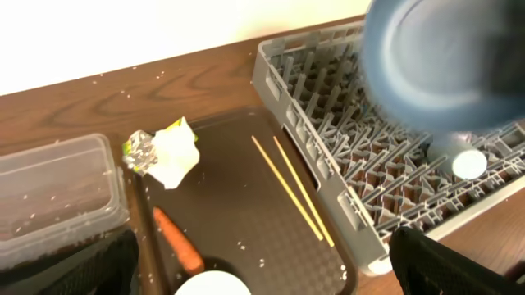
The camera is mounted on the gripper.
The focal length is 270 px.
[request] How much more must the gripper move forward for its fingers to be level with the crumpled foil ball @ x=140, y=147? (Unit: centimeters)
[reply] 33.1 cm
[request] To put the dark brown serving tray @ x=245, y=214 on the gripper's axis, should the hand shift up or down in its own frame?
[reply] down
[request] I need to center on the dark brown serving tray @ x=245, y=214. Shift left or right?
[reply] left
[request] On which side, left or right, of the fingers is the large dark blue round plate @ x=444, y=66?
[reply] right
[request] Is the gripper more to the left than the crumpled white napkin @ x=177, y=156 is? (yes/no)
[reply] no
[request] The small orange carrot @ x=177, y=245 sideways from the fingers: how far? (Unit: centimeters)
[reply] 13.4 cm to the left
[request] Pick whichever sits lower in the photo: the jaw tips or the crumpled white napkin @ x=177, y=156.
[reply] the jaw tips
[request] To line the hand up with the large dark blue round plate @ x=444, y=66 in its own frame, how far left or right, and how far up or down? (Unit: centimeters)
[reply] 20.1 cm to the right, 2.4 cm up
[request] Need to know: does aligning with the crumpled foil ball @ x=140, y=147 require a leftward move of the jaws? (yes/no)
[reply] yes
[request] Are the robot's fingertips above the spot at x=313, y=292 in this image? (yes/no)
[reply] yes
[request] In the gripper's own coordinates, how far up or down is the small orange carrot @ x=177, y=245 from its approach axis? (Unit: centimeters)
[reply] 24.4 cm down
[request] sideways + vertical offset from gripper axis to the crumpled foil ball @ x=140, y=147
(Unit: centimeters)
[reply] 20.9 cm to the left, 12.5 cm down
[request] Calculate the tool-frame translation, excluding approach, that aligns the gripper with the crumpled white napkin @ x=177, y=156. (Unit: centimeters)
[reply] 15.8 cm to the left, 15.4 cm down
